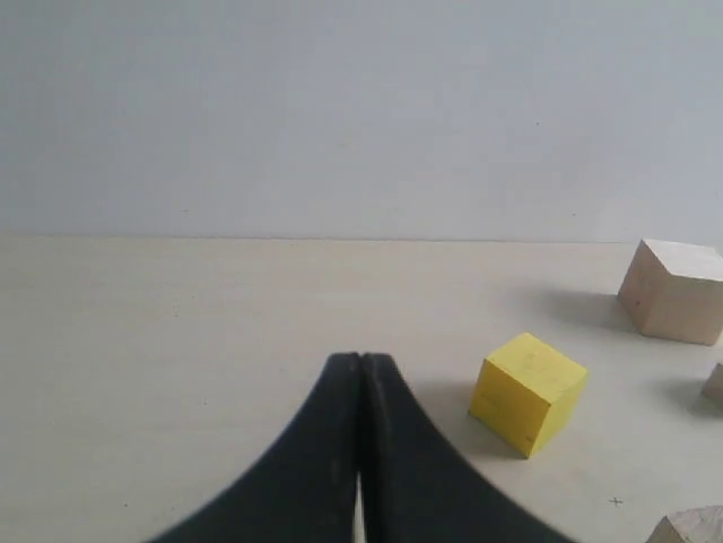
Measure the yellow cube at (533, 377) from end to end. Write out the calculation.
Physical size ≈ 8.1 cm
Endpoints: (498, 433), (552, 348)
Size in pixels = √((552 − 498)² + (433 − 348)²) = 101 px
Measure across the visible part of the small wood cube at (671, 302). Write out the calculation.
Physical size ≈ 10.4 cm
Endpoints: (666, 338), (680, 244)
Size in pixels = √((680 − 666)² + (338 − 244)²) = 95 px
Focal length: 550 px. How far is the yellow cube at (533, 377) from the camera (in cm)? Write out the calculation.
Depth = focal length × physical size ÷ size in pixels = 550 × 8.1 ÷ 101 = 44.1 cm
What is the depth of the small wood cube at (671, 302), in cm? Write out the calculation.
Depth = focal length × physical size ÷ size in pixels = 550 × 10.4 ÷ 95 = 60.2 cm
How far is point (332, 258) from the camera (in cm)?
65.2
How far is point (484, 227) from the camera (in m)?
0.731
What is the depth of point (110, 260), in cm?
59.0
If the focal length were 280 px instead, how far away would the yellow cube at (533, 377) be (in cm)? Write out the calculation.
Depth = focal length × physical size ÷ size in pixels = 280 × 8.1 ÷ 101 = 22.5 cm
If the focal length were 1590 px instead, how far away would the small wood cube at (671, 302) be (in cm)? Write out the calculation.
Depth = focal length × physical size ÷ size in pixels = 1590 × 10.4 ÷ 95 = 174.1 cm
